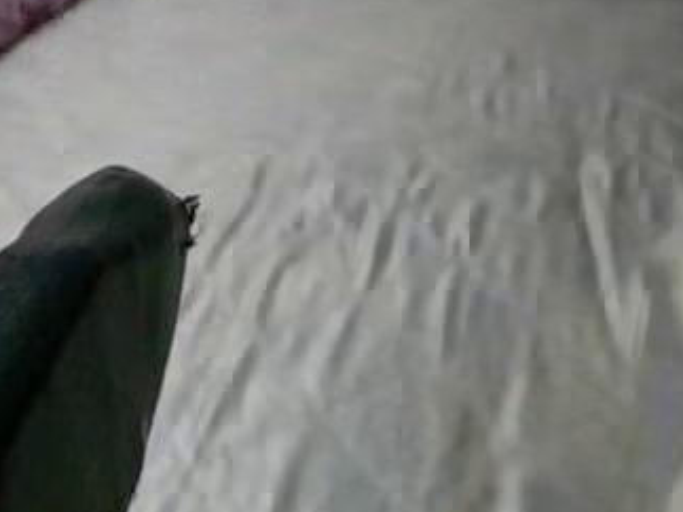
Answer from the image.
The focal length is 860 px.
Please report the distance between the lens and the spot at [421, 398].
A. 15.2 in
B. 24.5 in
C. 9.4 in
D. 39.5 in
B.
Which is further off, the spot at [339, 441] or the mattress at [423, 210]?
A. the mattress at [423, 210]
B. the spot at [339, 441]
A.
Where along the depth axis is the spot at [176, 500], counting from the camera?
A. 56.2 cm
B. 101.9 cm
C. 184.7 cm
A.
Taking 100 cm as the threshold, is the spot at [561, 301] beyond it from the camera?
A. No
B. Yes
A.
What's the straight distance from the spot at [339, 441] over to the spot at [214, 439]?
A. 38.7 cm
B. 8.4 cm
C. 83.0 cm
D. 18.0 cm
B.
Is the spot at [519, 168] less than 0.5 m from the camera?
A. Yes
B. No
B.
